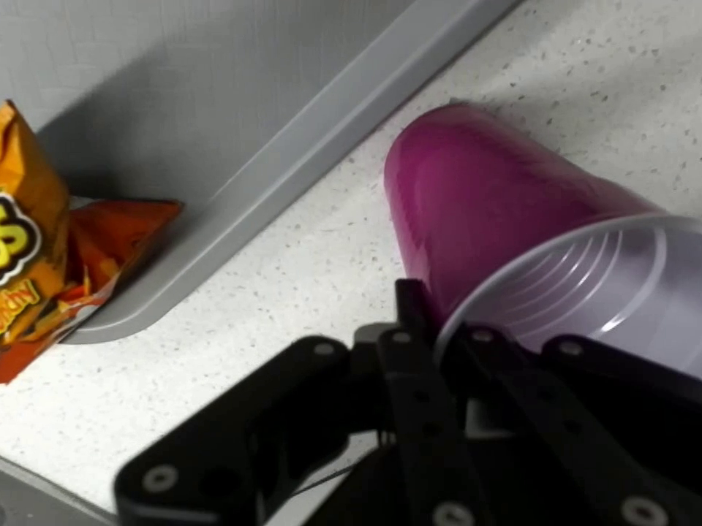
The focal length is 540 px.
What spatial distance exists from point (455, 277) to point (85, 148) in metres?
0.155

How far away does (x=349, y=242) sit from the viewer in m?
0.247

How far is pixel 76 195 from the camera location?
215mm

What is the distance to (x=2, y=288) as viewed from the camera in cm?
16.1

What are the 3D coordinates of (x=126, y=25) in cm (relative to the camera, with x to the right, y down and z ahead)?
(-7.7, -8.2, 18.1)

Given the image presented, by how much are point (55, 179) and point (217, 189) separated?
69 mm

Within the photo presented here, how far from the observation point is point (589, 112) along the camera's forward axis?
0.732 ft

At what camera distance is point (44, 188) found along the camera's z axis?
15.7cm

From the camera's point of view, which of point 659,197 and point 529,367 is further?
point 659,197

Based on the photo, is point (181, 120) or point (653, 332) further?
point (181, 120)

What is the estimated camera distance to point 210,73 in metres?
0.194

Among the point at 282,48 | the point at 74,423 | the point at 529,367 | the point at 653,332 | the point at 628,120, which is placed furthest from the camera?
the point at 74,423

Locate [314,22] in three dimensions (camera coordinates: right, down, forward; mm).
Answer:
(-13, -85, 189)

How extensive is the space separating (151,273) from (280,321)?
0.230 ft

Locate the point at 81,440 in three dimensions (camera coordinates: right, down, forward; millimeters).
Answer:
(-160, 106, 310)

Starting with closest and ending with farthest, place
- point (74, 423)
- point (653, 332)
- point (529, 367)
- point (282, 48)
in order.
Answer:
point (529, 367)
point (653, 332)
point (282, 48)
point (74, 423)

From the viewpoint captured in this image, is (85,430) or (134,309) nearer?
(134,309)

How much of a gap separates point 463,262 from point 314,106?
0.103 m

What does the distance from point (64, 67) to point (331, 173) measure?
10.6 cm

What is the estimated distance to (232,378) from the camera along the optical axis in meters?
0.294

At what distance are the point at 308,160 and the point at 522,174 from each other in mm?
92

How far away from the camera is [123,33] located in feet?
0.598

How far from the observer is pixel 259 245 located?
0.242 m
